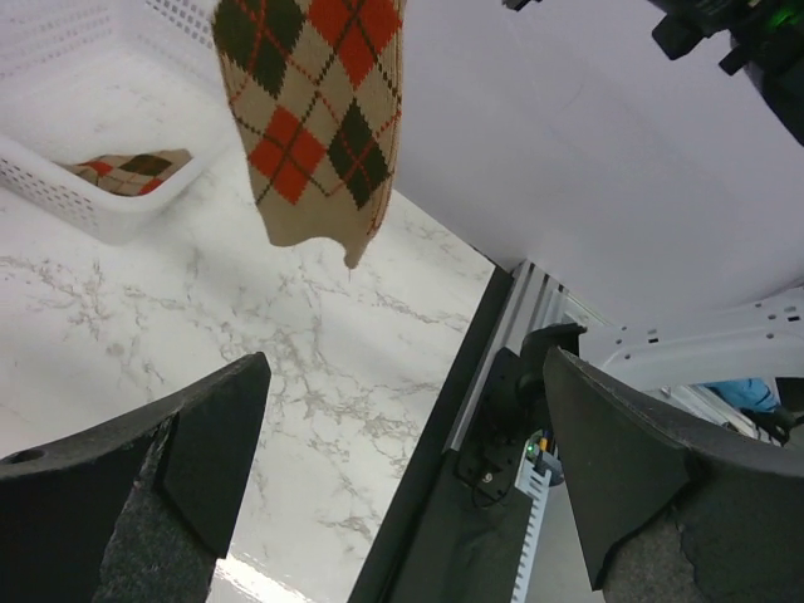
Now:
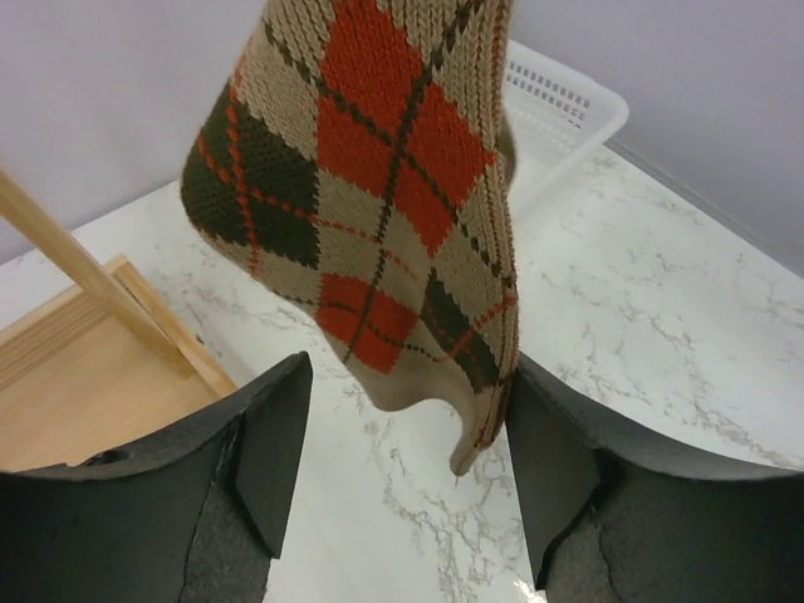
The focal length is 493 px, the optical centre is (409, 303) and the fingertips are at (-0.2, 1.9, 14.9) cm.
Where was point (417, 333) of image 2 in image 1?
[321, 167]
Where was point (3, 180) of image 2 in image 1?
out of view
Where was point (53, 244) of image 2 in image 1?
out of view
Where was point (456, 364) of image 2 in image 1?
[346, 190]
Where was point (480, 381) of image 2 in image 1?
[368, 190]
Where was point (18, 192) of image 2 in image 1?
out of view
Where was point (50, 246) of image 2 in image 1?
out of view
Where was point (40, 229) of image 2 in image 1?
out of view
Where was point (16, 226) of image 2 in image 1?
out of view
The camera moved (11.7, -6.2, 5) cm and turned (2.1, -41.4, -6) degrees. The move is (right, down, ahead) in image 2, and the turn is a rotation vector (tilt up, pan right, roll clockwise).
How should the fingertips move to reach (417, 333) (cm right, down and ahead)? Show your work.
In image 1: (321, 167)
Lens distortion: small
Without the rotation = (321, 167) rotated by (-2.1, 41.4, 6) degrees = (725, 178)
Parallax in x = 725 − 417 = 308 px
Pixels from centre = 725 − 409 = 316 px
Depth = (focal length × move right − pixels from centre × move ahead) ÷ parallax = (493 × 11.7 − 316 × 5) ÷ 308 = (5768.1 − 1580) ÷ 308 = 4188.1 ÷ 308 = 13.6 cm
Right of the camera = (x − centre x) × depth ÷ focal length = (417 − 409) × 13.6 ÷ 493 = 0.2 cm
Down from the camera = (y − centre y) × depth ÷ focal length = (333 − 303) × 13.6 ÷ 493 = 0.8 cm
Offset = (right, down, depth) − fingertips = (0.2, 0.8, 13.6) − (-0.2, 1.9, 14.9) = (0.4, -1.1, -1.3) cm
If I closed now, would that point be between the fingertips? maybe
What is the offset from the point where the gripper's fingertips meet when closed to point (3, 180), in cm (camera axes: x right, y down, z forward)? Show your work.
In image 1: out of view, so can't triangulate
Depth by eye ≈ 25.5 cm
Right of the camera ≈ -21.3 cm
Down from the camera ≈ -6.4 cm
Offset = (right, down, depth) − fingertips = (-21.3, -6.4, 25.5) − (-0.2, 1.9, 14.9) = (-21.1, -8.3, 10.6) cm
If I closed now, would that point be between the fingertips? no
